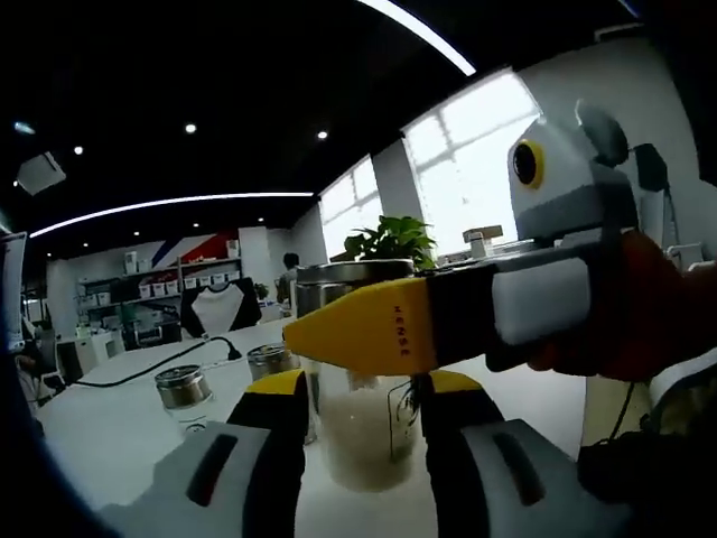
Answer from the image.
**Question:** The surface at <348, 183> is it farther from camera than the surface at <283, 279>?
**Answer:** Yes.

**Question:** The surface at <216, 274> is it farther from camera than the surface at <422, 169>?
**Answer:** Yes.

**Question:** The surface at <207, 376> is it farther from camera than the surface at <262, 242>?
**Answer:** No.

